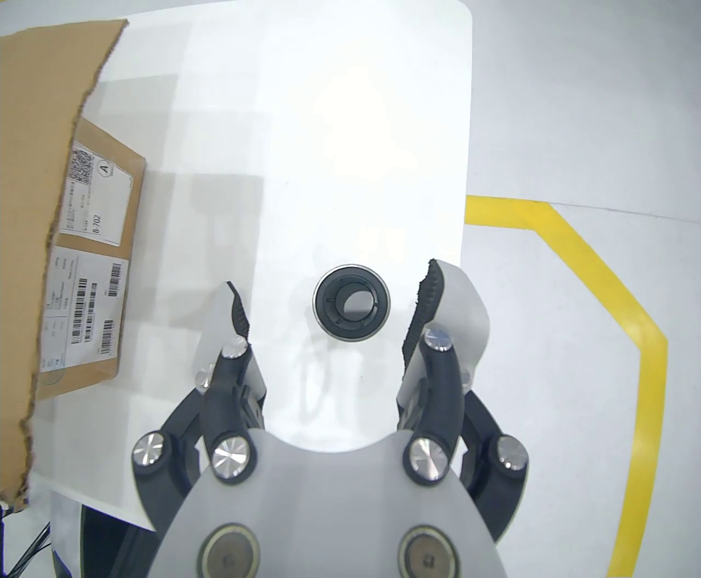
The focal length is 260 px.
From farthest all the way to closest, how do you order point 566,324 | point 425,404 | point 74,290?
point 566,324 → point 74,290 → point 425,404

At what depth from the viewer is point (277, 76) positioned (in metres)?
0.260

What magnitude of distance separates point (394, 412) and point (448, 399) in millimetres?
181

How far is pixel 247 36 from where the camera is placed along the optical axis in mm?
269

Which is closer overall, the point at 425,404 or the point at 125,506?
the point at 425,404

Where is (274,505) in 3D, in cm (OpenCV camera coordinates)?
(-1.3, 4.6, 4.9)

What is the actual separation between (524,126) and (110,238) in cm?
108.1

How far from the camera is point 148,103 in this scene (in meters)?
0.280

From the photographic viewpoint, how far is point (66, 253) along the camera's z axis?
0.645 feet

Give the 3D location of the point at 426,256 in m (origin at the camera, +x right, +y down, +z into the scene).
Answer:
(0.077, -0.018, 0.229)

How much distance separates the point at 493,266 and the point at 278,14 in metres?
0.767

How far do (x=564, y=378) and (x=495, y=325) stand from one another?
252 mm

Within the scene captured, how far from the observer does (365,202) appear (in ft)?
0.788

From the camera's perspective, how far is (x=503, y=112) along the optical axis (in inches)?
31.56

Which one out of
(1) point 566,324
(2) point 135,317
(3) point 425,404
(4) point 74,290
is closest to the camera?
(3) point 425,404

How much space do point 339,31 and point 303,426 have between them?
1.293ft

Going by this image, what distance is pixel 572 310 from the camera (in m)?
0.716

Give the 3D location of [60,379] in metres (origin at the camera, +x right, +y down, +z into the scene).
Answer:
(-0.231, 0.084, 0.198)

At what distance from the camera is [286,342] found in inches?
9.52

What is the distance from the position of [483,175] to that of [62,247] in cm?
94.4

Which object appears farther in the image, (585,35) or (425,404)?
(585,35)

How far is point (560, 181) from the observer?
751 millimetres

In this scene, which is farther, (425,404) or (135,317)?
(135,317)
